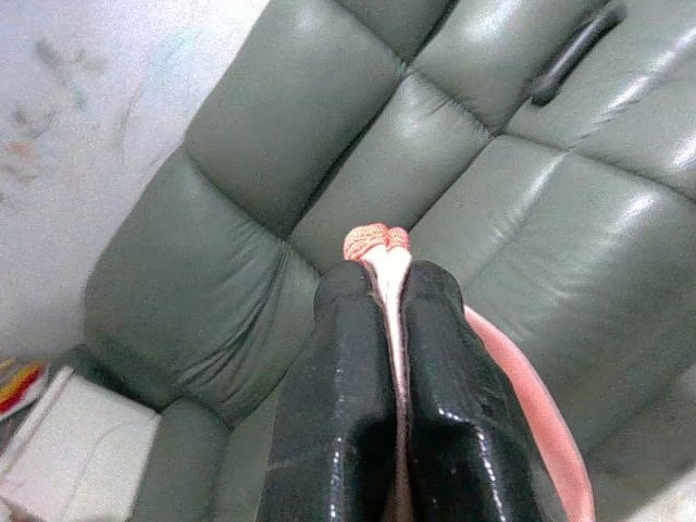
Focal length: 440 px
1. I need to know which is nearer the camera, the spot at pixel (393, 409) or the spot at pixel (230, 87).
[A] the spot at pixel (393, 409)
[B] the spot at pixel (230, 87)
A
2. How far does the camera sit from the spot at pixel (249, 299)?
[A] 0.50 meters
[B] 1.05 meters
B
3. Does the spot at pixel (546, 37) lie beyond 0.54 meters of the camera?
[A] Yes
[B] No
A
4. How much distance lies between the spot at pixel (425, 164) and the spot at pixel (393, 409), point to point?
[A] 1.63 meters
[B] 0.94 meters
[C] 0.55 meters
B
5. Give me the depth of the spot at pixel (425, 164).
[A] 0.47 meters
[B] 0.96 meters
B
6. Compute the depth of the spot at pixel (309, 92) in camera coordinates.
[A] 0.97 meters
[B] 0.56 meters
A
